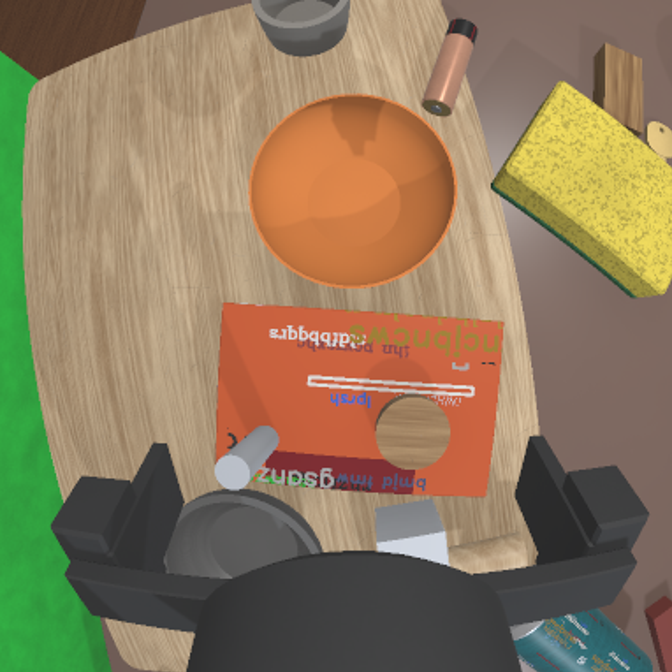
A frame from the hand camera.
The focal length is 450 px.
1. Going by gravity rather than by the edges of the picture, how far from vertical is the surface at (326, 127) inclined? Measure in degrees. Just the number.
43
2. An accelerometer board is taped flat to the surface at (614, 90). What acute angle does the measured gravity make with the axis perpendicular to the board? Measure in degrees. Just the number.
1
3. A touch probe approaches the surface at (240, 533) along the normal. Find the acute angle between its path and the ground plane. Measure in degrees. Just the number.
90
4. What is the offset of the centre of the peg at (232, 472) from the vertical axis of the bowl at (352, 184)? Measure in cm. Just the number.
13
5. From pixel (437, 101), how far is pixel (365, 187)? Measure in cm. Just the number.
6
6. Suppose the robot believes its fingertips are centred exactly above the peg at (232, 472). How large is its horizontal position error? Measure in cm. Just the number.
4
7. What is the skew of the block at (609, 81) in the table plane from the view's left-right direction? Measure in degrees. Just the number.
77
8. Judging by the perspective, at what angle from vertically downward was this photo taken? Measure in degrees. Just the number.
4
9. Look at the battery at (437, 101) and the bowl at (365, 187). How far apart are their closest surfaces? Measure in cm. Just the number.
2
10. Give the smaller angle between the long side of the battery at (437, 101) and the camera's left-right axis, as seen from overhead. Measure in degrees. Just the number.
71
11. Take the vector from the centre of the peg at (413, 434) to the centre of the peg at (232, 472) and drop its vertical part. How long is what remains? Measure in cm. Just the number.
7
